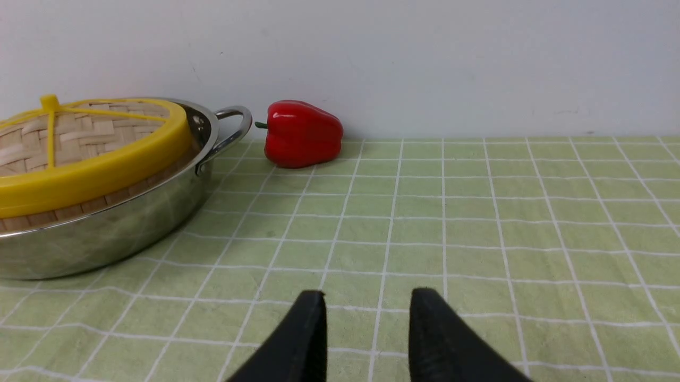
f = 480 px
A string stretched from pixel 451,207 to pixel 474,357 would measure 37.9 centimetres.
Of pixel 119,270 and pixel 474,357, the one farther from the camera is pixel 119,270.
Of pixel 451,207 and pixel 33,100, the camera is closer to pixel 451,207.
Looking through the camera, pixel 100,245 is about 38.5 centimetres away.
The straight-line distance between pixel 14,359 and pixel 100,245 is 9.7 centimetres.
